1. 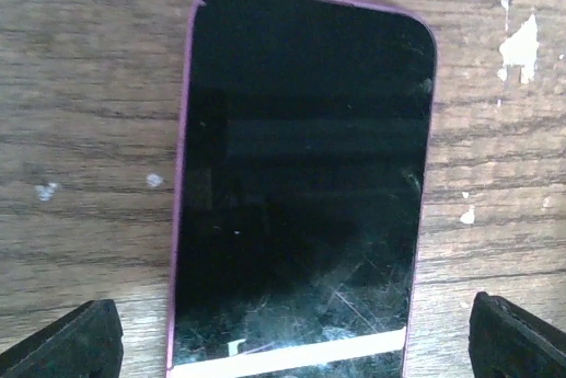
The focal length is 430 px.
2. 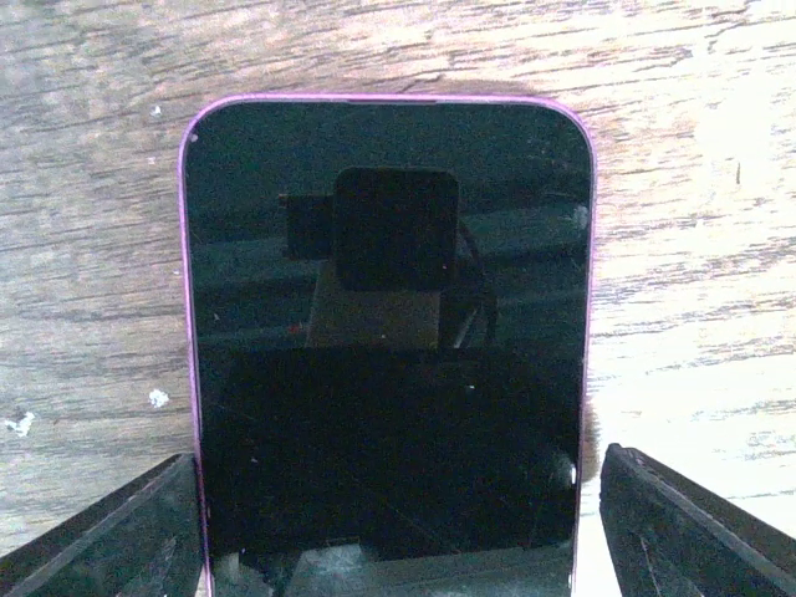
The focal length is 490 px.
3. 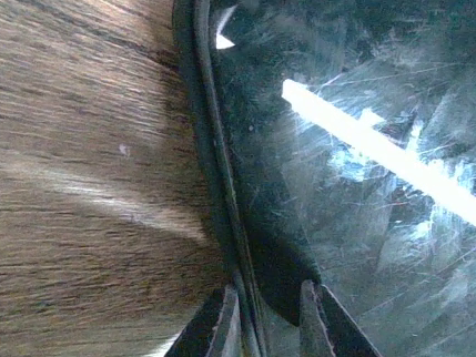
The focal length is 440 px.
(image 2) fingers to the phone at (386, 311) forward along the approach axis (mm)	6
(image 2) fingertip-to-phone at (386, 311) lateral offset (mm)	left by 4
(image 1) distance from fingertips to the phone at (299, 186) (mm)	37
